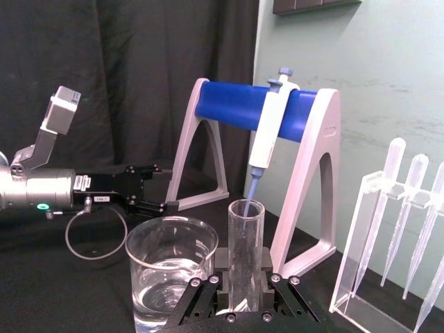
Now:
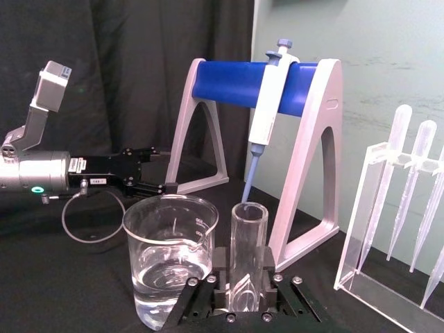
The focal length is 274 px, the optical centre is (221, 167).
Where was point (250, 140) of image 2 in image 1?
[251, 163]
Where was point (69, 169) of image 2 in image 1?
[74, 187]
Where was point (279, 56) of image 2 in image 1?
[280, 84]
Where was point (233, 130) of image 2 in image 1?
[234, 143]
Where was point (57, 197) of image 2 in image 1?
[61, 212]
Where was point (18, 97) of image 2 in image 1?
[26, 110]
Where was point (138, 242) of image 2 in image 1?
[139, 264]
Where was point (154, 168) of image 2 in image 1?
[155, 181]
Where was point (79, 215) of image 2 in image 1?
[81, 228]
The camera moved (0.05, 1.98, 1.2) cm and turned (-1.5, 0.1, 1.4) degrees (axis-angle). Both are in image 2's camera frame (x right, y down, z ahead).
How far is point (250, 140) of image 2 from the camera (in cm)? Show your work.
In image 1: (251, 163)
Lens distortion: small
With the camera's turn undone = (251, 163) rotated by (1.5, -0.1, -1.4) degrees = (250, 155)
Disparity in y = 155 - 140 = 15 px
Pixels from centre = 155 - 167 = -12 px
Depth = (focal length · move down - pixels from centre · move ahead) / disparity = (274 · 1.98 - (-12) · 1.2) / 15 = (542.52 - (-14.4)) / 15 = 556.92 / 15 = 37.1 cm
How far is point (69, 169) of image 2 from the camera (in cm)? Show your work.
In image 1: (74, 187)
Lens distortion: small
With the camera's turn undone = (74, 187) rotated by (1.5, -0.1, -1.4) degrees = (74, 183)
Disparity in y = 183 - 169 = 14 px
Pixels from centre = 183 - 167 = 16 px
Depth = (focal length · move down - pixels from centre · move ahead) / disparity = (274 · 1.98 - 16 · 1.2) / 14 = (542.52 - 19.2) / 14 = 523.32 / 14 = 37.4 cm
